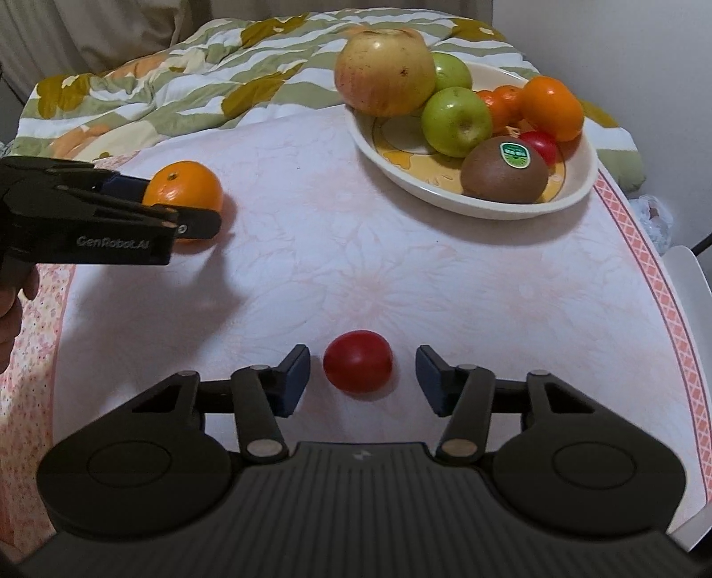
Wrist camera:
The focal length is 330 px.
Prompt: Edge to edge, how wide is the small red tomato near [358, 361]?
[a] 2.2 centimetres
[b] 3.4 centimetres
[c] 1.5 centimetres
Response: b

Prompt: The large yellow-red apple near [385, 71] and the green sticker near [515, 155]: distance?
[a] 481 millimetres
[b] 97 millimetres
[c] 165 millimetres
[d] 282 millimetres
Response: b

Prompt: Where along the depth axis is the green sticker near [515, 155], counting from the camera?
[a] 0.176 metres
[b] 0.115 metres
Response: a

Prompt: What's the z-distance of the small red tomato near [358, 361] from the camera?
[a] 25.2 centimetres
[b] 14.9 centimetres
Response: b

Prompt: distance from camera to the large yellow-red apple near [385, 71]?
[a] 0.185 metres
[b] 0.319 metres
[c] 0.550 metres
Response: a

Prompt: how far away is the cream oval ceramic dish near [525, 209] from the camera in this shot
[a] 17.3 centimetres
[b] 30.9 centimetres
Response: a

